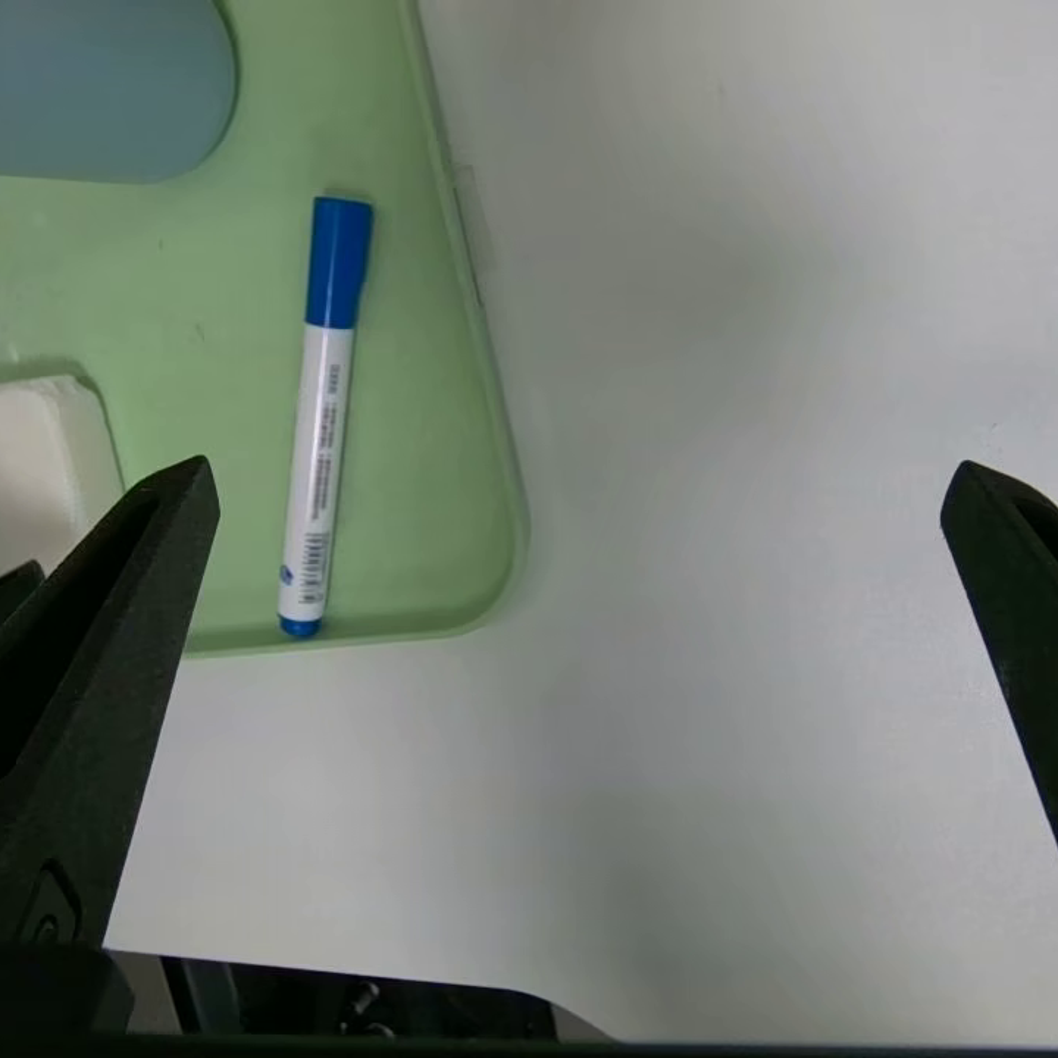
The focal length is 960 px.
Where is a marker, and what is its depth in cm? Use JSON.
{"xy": [346, 218], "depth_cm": 28.4}
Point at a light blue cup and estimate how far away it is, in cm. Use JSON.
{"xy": [71, 90], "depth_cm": 23.7}
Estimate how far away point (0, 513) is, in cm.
35.3
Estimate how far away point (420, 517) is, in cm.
31.4
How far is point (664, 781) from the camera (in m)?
0.30
